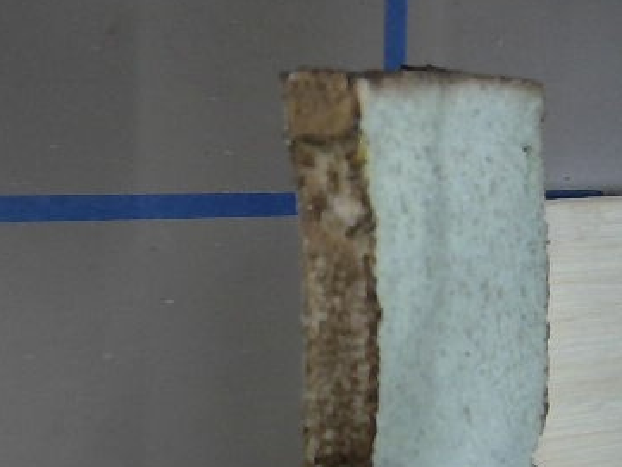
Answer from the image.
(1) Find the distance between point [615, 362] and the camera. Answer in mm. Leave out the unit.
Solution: 368
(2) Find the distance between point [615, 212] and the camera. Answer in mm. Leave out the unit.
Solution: 358
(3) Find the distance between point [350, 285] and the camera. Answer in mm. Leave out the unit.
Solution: 151
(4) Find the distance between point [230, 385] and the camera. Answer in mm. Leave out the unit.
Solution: 334
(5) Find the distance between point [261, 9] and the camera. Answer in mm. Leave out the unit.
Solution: 311
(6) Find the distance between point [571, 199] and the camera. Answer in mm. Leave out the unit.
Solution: 357
